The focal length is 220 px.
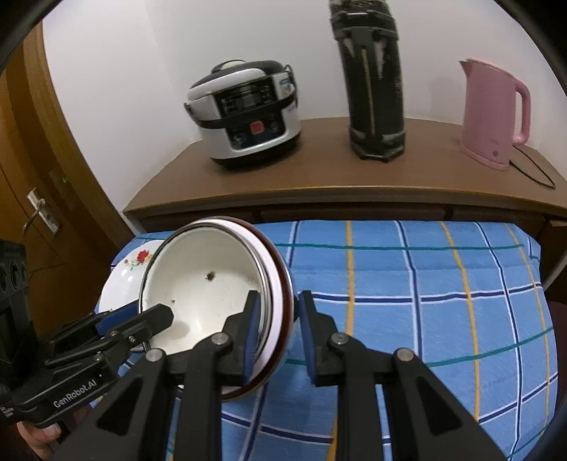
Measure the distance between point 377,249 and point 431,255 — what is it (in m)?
0.081

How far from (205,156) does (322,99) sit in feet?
1.284

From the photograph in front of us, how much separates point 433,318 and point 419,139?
415mm

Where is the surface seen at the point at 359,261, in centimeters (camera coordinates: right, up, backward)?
(10.7, -2.4, -26.7)

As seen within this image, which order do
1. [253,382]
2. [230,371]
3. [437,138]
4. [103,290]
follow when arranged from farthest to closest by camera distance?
[437,138] → [103,290] → [253,382] → [230,371]

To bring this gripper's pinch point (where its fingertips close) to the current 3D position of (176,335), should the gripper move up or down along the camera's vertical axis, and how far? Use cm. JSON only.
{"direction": "down", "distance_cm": 3.8}

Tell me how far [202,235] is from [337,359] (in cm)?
12.3

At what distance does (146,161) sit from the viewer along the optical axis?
1.728 feet

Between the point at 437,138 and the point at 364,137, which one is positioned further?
the point at 437,138

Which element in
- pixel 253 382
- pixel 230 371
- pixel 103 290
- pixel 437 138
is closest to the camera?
pixel 230 371

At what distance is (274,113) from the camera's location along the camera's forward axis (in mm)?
339

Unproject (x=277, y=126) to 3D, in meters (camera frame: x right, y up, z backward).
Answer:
(0.000, 0.214, -0.358)

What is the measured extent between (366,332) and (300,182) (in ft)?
0.803

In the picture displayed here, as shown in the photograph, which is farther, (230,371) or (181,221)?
(181,221)

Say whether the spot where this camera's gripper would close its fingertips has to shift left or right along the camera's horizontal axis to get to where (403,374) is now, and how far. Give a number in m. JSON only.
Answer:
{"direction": "right", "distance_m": 0.044}

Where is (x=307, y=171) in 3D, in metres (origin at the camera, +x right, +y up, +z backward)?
(0.054, 0.123, -0.361)

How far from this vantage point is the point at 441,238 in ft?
0.838

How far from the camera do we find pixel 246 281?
165mm

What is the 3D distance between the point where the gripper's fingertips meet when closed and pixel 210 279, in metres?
0.072

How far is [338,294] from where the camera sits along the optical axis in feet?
0.797

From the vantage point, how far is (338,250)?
0.937 ft

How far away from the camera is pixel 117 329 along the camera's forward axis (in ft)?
0.346

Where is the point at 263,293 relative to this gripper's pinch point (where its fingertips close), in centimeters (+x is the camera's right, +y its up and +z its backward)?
(-0.8, 1.0, 1.7)

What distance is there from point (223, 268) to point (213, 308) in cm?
3.5

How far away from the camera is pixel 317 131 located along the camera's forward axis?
19.57 inches

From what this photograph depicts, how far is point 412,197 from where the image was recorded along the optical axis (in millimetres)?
289
